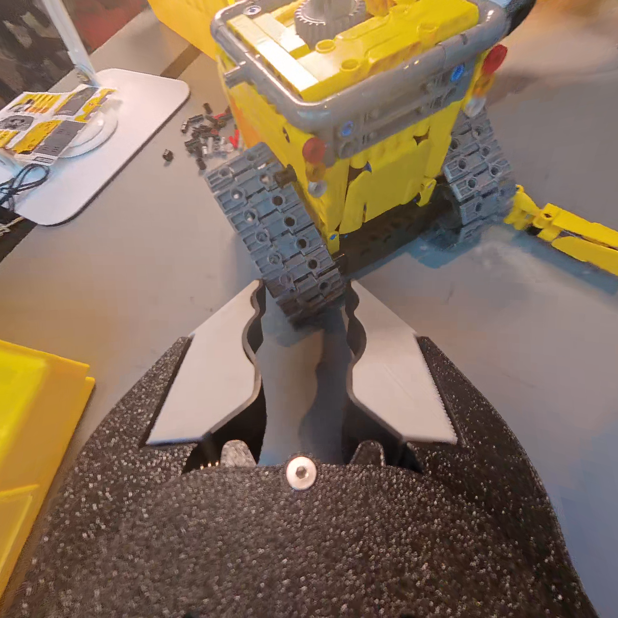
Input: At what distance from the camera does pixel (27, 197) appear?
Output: Pixel (27, 197) has a depth from the camera of 26.1 cm.
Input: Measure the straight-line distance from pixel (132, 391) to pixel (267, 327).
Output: A straight line from pixel (132, 391) to pixel (267, 327) would be 11.1 cm long.
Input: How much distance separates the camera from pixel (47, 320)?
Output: In this image, the depth of pixel (47, 320) is roughly 20.7 cm.
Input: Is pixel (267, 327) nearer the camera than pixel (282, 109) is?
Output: no
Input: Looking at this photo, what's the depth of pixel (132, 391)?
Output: From where the picture was taken, pixel (132, 391) is about 7.3 cm away.
